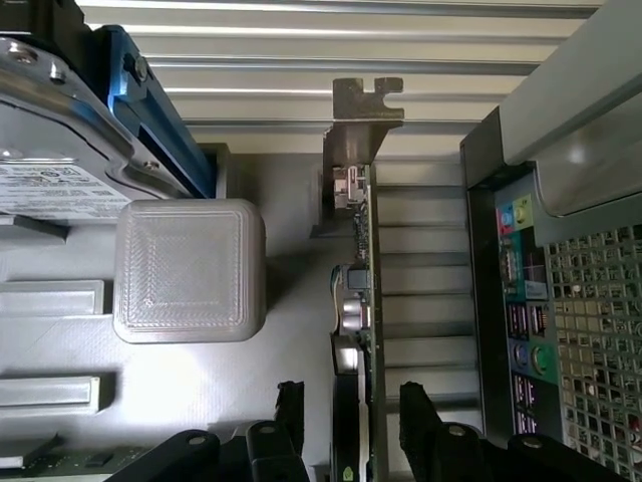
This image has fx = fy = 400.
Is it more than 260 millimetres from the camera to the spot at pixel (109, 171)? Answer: no
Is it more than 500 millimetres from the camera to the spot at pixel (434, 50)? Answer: no
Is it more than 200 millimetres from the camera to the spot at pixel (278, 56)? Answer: yes
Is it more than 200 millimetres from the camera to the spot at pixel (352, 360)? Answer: no
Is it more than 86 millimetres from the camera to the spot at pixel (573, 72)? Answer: yes
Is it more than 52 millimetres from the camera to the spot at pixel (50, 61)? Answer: yes
